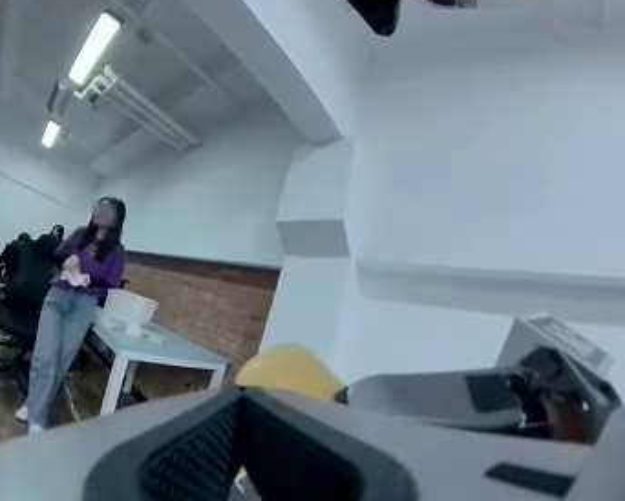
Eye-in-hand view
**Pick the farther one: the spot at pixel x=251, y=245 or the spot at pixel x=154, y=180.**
the spot at pixel x=154, y=180

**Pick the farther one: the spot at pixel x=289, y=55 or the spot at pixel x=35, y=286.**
the spot at pixel x=35, y=286

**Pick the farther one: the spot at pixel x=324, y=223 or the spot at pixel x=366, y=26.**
the spot at pixel x=366, y=26

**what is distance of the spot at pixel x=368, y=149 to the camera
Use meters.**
1.60 m

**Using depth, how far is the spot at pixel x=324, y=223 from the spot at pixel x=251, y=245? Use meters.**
0.68 m

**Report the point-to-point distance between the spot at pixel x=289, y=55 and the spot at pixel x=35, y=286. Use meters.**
2.27 m

